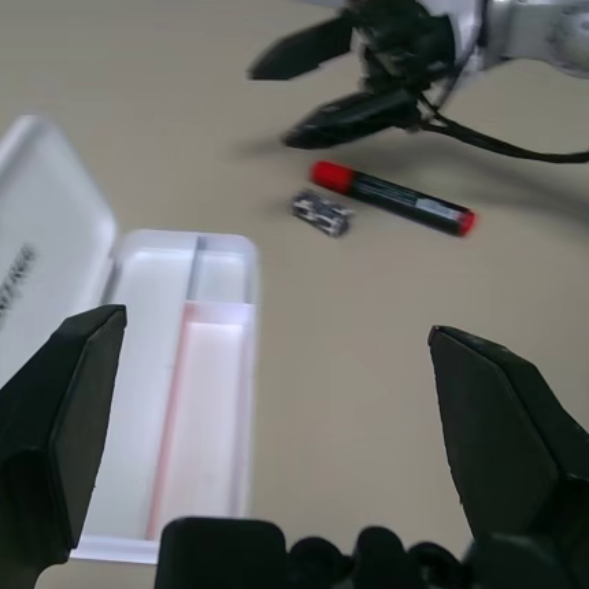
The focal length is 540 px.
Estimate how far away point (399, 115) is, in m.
0.35
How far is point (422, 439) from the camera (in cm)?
25.4
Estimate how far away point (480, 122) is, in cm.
47.0
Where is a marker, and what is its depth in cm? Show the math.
Pixel: (429, 210)
Edges: (313, 169), (472, 225)
Span in the image = √((472 - 313)² + (225 - 169)²) = 169 px
Real span ≈ 12.0 cm
Depth = focal length × real span / span in the image = 540 × 12.0 / 169 = 38.3 cm
